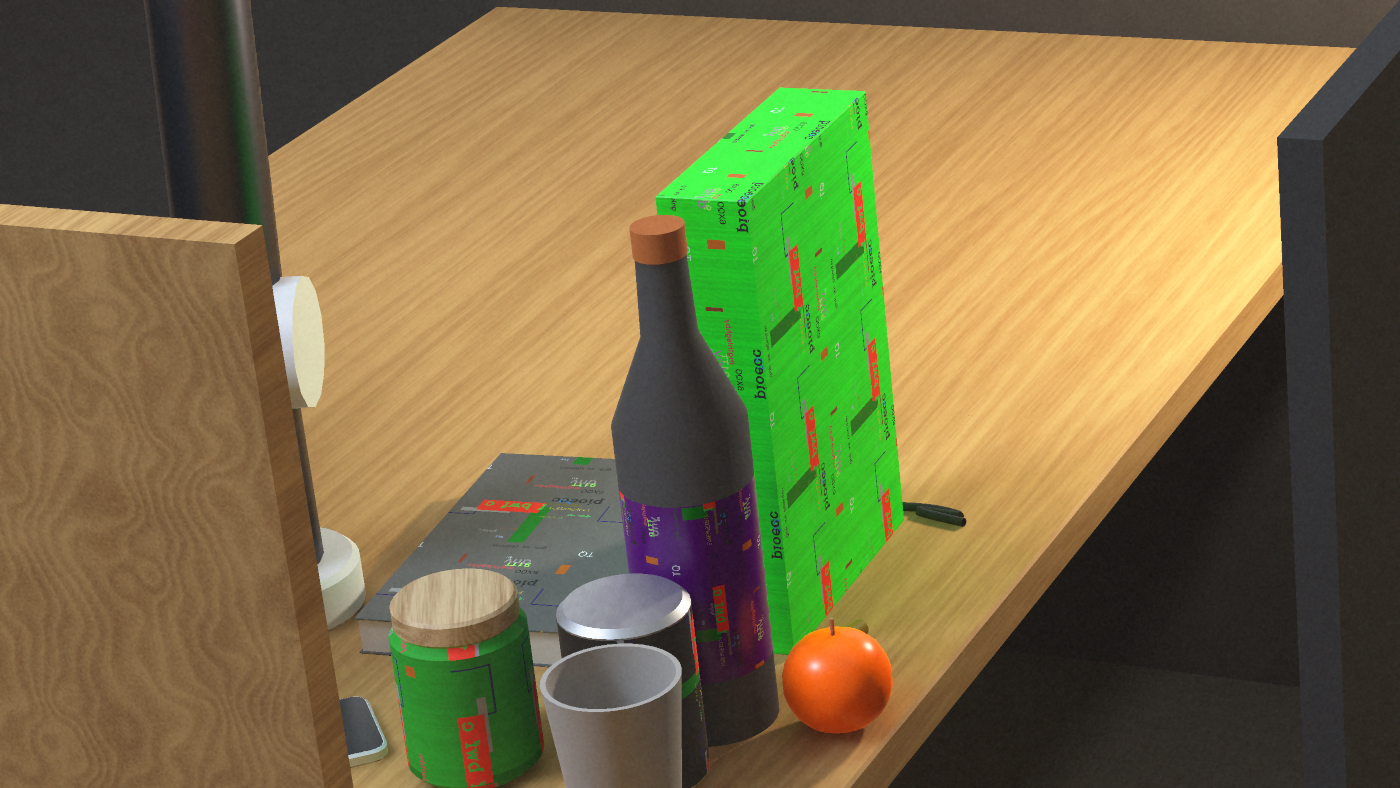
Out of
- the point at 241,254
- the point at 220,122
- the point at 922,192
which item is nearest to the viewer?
the point at 241,254

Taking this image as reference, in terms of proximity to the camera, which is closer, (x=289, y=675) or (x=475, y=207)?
(x=289, y=675)

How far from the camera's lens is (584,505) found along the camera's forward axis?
7.494 feet

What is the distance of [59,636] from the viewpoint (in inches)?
58.74

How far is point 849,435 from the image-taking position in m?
2.174

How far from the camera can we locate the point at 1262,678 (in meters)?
3.302

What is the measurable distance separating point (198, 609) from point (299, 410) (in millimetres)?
746

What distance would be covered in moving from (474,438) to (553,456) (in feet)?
0.382

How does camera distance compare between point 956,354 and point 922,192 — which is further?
point 922,192

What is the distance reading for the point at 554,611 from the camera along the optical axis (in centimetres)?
215.1

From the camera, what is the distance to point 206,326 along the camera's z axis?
138.9 cm

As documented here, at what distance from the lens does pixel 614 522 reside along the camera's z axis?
2256 millimetres

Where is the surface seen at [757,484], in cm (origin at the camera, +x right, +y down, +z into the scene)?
(3.3, 5.2, 208.0)

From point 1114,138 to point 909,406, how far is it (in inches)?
20.59

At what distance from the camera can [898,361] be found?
2505 millimetres

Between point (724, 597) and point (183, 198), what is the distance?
414mm

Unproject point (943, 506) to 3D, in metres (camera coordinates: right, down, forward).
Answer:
(0.153, 0.071, 2.271)
